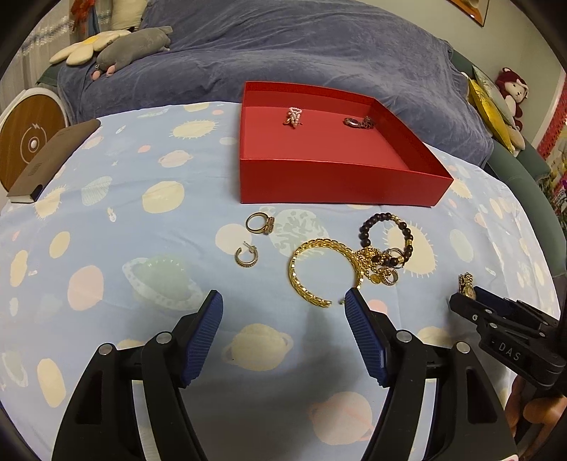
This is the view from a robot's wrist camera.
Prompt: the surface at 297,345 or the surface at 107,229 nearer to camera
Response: surface at 297,345

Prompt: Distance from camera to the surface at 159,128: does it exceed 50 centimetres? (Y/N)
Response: N

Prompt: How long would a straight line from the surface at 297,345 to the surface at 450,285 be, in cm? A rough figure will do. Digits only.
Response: 17

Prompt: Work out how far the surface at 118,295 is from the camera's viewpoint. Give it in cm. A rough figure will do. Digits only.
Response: 13

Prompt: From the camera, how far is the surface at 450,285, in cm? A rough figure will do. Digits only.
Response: 18

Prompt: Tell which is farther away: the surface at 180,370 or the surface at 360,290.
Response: surface at 360,290

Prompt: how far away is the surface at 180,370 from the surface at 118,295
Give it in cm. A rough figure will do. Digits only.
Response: 11

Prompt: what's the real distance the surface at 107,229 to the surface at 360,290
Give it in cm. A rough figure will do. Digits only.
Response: 23

